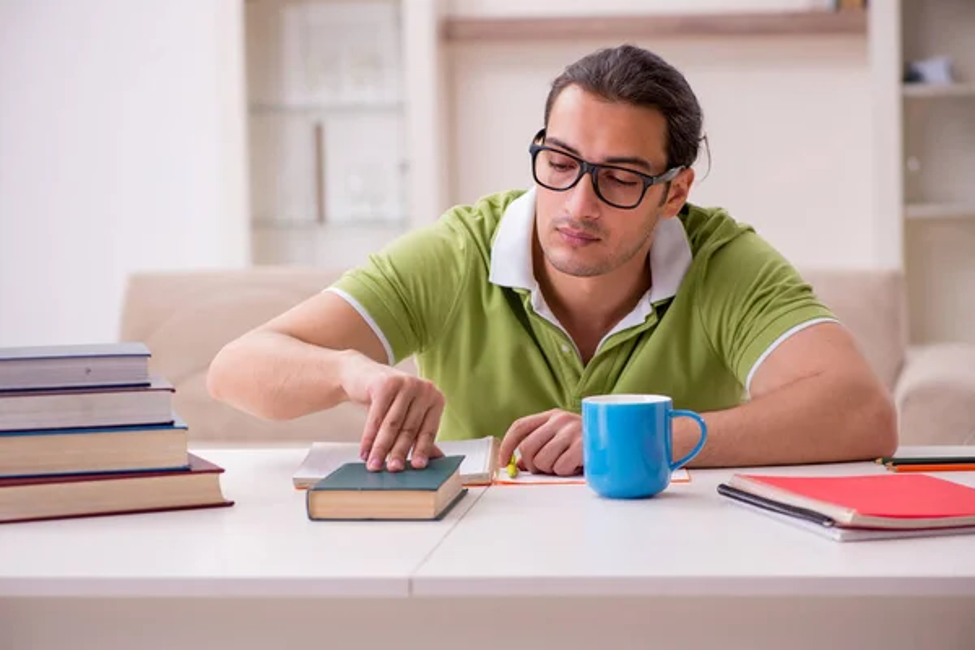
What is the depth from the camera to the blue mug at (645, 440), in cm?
206.9
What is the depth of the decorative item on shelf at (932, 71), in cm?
476.8
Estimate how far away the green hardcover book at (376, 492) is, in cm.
199.8
